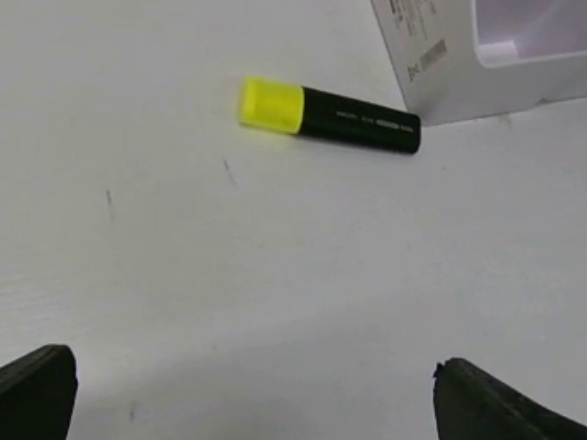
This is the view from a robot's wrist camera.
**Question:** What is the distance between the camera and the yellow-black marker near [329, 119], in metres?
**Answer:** approx. 0.368 m

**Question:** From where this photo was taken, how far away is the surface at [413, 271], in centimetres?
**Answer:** approx. 37.1 cm

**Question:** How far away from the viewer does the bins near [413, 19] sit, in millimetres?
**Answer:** approx. 380 mm

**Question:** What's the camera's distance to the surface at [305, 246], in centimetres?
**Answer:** approx. 35.6 cm

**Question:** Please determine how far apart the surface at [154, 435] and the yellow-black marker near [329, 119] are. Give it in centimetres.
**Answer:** approx. 18.8 cm

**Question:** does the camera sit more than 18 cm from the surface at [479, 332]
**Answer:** yes

